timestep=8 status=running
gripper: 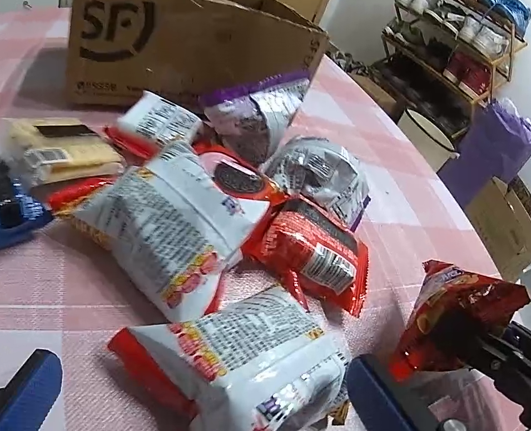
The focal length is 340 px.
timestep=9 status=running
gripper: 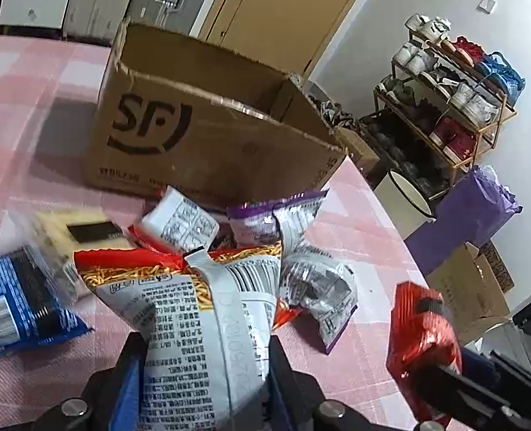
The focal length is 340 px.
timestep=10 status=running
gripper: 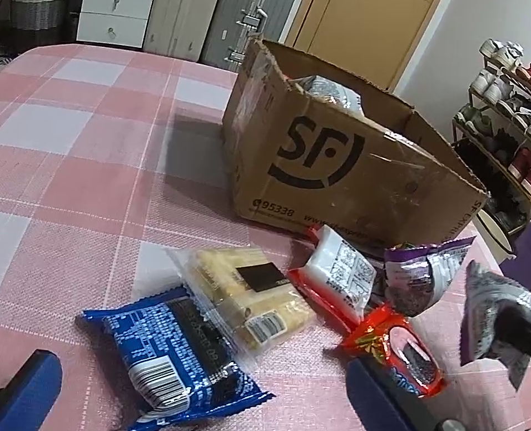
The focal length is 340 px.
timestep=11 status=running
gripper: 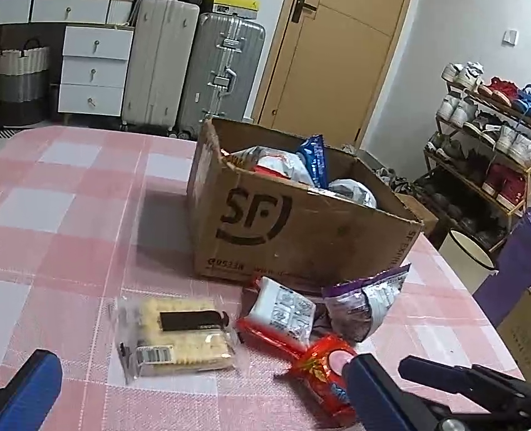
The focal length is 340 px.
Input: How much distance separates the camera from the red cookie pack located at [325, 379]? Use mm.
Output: Somewhere near 269 millimetres.
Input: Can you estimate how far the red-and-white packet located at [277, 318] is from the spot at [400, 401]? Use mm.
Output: Roughly 233 millimetres.
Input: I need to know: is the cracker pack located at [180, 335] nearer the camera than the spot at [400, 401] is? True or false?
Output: false
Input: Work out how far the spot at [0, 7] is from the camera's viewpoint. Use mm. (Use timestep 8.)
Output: 1317 millimetres from the camera.
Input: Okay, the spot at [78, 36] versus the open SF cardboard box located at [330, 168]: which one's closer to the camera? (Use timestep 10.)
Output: The open SF cardboard box located at [330, 168].
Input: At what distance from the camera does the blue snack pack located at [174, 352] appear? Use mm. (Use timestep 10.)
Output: 159 millimetres from the camera.
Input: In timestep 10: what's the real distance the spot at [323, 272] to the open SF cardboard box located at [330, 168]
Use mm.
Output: About 83 millimetres.
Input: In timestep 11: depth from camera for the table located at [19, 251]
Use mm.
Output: Roughly 298 millimetres from the viewpoint.
